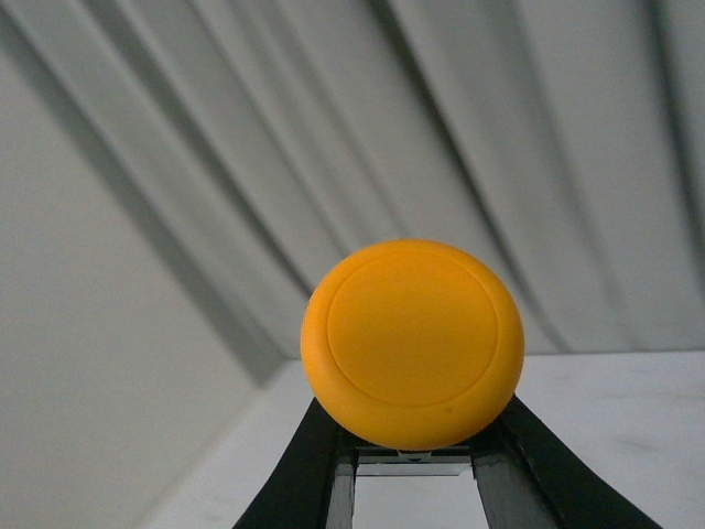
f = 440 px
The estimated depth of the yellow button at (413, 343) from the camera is 6.8 centimeters.
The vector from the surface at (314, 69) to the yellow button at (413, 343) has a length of 41.4 centimeters.
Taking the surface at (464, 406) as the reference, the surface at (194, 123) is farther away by 51.0 centimeters.
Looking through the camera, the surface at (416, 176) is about 44.3 centimeters away.
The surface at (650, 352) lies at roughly 46.1 centimeters from the camera.
